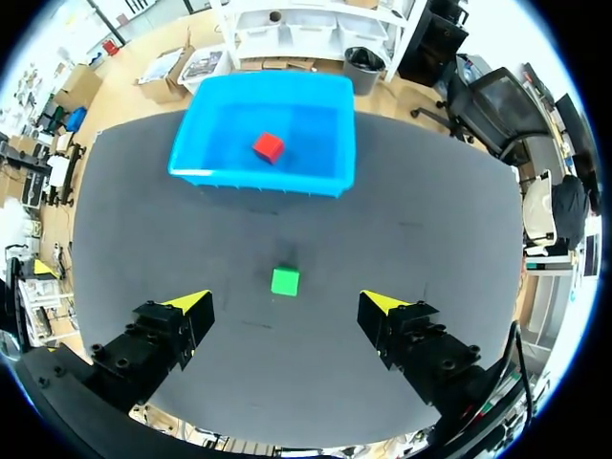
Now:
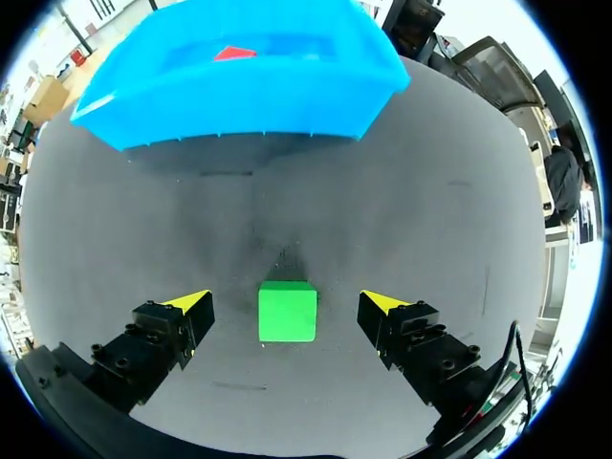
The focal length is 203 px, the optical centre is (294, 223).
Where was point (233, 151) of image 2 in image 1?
[268, 199]
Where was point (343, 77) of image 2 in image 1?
[319, 181]
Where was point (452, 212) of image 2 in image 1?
[394, 242]
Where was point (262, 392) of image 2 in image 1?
[268, 328]
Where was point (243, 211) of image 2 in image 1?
[271, 232]
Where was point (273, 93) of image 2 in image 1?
[288, 181]
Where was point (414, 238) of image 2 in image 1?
[360, 255]
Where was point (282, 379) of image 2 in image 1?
[280, 320]
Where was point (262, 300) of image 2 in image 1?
[276, 273]
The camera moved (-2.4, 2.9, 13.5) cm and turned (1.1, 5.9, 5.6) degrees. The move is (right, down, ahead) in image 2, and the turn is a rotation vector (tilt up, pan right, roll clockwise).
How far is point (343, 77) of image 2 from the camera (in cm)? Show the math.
In image 1: (319, 181)
Lens distortion: too large to triangulate
Depth by eye ~ 7.7 cm
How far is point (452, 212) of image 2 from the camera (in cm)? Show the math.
In image 1: (394, 242)
Lens distortion: too large to triangulate
Depth by eye ~ 13.6 cm
